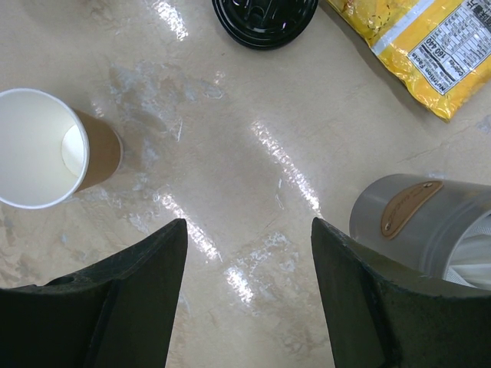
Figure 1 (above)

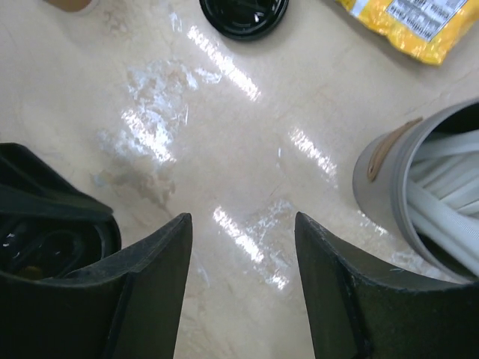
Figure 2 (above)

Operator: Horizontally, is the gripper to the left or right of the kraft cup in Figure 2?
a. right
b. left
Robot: b
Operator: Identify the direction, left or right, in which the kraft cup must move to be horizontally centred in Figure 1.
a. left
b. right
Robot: b
